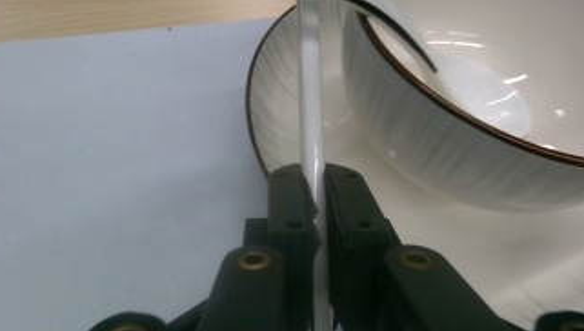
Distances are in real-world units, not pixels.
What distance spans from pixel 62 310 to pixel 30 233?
0.033 metres

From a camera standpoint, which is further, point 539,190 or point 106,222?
point 106,222

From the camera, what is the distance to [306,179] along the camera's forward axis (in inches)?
3.61

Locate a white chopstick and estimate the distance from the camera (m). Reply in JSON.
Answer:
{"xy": [312, 137], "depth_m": 0.094}

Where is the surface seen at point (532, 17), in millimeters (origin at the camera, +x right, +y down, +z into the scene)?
(101, -62, 171)

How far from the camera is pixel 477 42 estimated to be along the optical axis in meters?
0.180

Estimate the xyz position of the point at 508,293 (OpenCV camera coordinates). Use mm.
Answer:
(83, 49, 154)

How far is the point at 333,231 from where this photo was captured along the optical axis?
8.1 cm

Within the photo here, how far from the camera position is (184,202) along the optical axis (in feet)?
0.514

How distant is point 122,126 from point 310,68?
4.12 inches

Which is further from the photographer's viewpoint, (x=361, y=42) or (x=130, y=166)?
(x=130, y=166)

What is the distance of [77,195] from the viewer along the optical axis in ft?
0.494

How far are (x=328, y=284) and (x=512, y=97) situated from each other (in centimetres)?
13.9

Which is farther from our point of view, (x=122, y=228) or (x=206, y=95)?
(x=206, y=95)

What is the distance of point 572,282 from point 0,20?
31.7cm

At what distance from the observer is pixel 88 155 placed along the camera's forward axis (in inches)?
6.34

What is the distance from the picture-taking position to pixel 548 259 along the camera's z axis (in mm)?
162

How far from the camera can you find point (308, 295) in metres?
0.076
